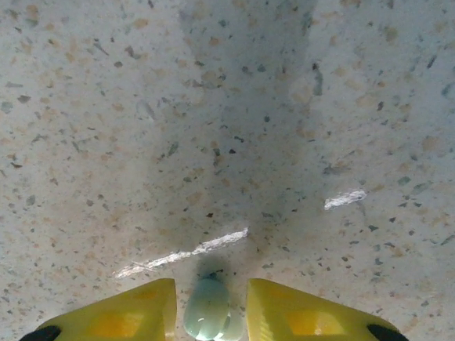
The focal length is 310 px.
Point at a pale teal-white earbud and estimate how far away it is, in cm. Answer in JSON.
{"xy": [209, 317], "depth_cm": 9.5}
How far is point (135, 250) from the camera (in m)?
0.105
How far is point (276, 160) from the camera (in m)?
0.086
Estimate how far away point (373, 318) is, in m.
0.065
